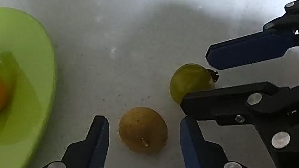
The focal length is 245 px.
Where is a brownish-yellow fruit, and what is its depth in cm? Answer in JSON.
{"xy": [142, 130], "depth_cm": 12.3}
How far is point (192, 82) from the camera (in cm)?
14.4
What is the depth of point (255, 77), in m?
0.173
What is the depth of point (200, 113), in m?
0.126
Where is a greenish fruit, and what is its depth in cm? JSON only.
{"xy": [192, 83], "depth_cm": 14.4}
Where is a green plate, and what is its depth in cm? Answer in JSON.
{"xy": [27, 108], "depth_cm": 14.1}
